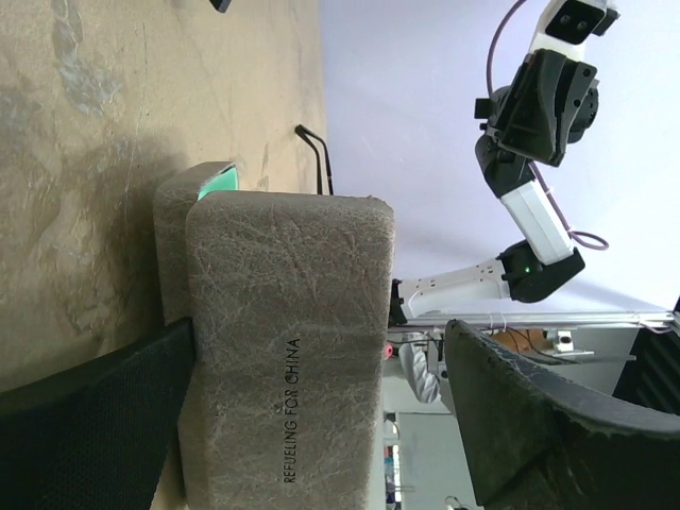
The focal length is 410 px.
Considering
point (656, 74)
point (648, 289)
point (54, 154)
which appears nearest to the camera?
point (54, 154)

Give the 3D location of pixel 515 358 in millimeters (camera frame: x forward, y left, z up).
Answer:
(106, -44, -26)

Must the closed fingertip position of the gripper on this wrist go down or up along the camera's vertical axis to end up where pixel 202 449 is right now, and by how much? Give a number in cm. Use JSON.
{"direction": "down", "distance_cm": 4.8}

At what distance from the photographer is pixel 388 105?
35.78 inches

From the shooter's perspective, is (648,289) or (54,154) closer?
(54,154)

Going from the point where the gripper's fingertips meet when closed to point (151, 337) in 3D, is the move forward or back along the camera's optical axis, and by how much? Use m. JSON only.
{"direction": "back", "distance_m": 0.030}

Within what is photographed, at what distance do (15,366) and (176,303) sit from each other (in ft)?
0.174

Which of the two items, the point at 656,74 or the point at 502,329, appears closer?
the point at 656,74

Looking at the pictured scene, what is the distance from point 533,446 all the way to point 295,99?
52.9 centimetres

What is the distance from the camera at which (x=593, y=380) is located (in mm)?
4013

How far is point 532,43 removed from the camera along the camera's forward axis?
435mm

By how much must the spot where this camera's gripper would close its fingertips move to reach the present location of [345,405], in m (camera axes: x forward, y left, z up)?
(0.004, -0.008, -0.029)

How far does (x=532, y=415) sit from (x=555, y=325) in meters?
1.198

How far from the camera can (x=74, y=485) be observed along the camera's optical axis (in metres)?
0.078

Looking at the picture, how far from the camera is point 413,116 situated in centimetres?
91.8

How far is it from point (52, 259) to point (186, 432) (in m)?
0.081

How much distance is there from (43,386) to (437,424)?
3.800 meters

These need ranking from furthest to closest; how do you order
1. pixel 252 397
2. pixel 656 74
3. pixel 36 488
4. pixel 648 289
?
pixel 648 289 > pixel 656 74 > pixel 252 397 > pixel 36 488

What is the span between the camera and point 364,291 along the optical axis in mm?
137

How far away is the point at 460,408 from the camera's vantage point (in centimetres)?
12.9

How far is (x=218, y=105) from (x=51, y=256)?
6.59 inches

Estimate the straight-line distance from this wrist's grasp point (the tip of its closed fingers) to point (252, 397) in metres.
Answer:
0.036

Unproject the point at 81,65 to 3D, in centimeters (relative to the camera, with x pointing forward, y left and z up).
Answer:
(13.3, 8.6, 6.3)

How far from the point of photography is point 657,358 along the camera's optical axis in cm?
356.4

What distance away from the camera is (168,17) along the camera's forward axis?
0.193 meters

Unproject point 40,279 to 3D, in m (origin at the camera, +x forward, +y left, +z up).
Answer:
(0.115, 0.086, -0.006)

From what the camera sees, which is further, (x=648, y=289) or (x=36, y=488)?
(x=648, y=289)
